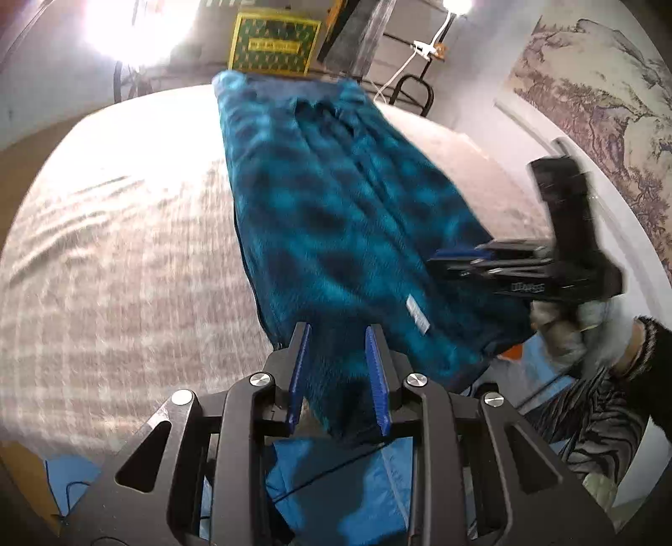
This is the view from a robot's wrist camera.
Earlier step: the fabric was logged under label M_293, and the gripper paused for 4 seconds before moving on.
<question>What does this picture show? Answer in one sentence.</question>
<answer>It shows a wide-angle view of a gripper in front of a teal and black cloth item laid out on a light checked cover, with a person holding a second gripper at the right.</answer>
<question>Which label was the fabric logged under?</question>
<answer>M_293</answer>
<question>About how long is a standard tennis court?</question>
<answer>A standard tennis court is about 23.8 metres (78 feet) long.</answer>
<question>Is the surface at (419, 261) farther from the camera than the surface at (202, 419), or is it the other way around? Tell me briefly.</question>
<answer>The surface at (419, 261) is more distant.</answer>
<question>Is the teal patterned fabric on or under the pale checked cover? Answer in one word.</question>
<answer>On</answer>
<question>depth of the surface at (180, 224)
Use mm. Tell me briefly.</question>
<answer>The depth is 225 mm.</answer>
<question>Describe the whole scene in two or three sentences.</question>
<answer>A dark teal and black patterned piece of fabric is spread over a large surface with a pale checked cover. Black gripper jaws with blue pads reach in from the bottom, and a gloved hand holds another black gripper device on the right. Bright lights shine at the top, and a landscape picture hangs on the wall at the right.</answer>
